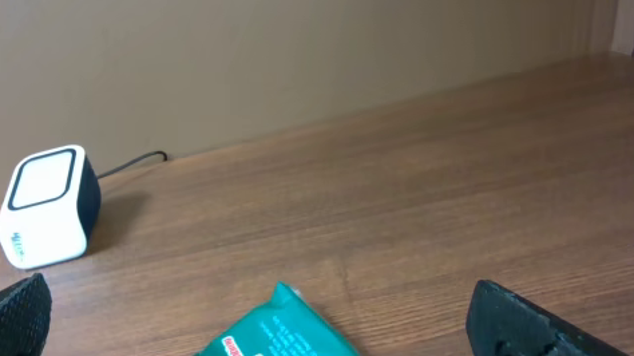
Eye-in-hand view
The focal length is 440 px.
to get to the package, which way does the gripper go and how far on each axis
[A] right 14 mm, down 158 mm, forward 120 mm
[B] right 14 mm, up 158 mm, forward 120 mm
Answer: [A] right 14 mm, down 158 mm, forward 120 mm
